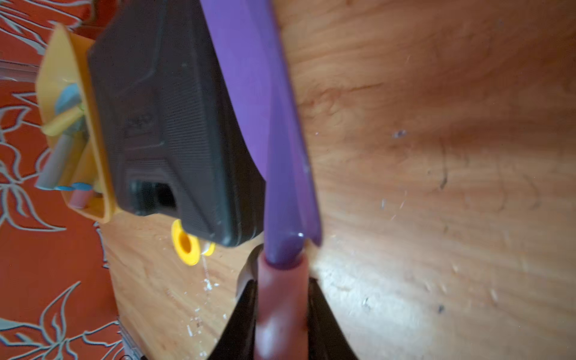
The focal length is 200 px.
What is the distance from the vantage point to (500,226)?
10.3 centimetres

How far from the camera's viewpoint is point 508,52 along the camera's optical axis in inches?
3.60

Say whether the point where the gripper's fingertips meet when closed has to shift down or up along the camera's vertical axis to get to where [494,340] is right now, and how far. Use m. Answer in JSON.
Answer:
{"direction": "down", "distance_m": 0.035}

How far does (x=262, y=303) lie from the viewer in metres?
0.07

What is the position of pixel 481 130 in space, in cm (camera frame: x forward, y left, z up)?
(10.1, -10.0, 2.1)

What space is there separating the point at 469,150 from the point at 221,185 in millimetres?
141

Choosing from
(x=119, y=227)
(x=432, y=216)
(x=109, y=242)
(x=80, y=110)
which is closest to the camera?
(x=432, y=216)

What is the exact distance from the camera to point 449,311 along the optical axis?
4.83 inches

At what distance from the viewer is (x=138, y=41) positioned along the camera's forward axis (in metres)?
0.16

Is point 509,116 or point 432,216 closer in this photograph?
point 509,116

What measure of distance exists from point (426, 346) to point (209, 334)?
301 millimetres

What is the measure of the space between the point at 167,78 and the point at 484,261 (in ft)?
0.73

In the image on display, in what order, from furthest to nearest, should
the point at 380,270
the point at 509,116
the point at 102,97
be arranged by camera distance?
the point at 102,97 > the point at 380,270 > the point at 509,116

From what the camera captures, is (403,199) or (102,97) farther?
(102,97)

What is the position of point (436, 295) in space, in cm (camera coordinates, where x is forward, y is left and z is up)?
(12.5, -9.6, -6.9)

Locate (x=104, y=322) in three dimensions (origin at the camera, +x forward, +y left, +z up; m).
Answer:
(0.680, 0.597, -0.464)

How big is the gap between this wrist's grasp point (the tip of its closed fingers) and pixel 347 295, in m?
0.09

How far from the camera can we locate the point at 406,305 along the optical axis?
0.14 metres

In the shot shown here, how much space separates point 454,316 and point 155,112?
0.800 feet

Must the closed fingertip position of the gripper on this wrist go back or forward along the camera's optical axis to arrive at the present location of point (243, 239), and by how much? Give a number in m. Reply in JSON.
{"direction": "forward", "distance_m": 0.049}

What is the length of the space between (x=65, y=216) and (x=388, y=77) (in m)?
0.87

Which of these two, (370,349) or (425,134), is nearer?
(425,134)

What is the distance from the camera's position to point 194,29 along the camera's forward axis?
0.12 metres

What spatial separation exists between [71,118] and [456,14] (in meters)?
0.56

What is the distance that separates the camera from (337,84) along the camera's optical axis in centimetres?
13.8

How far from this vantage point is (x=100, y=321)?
2.207 feet

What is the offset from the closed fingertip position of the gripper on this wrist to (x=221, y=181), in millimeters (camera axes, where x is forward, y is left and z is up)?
(37, 40, 47)
